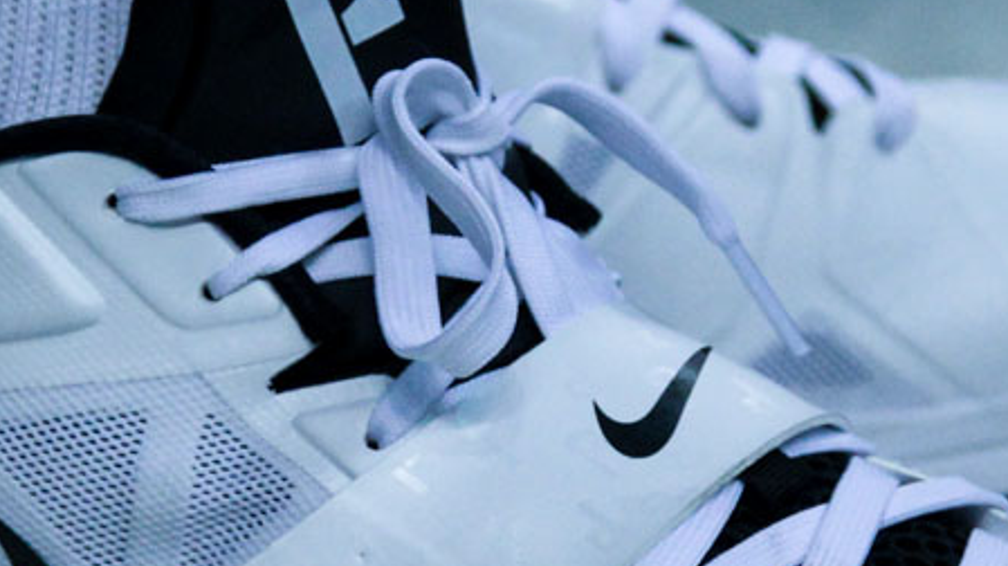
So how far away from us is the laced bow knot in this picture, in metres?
0.781
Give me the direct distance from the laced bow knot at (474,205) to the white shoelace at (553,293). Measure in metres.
0.020
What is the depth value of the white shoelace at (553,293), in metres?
0.788
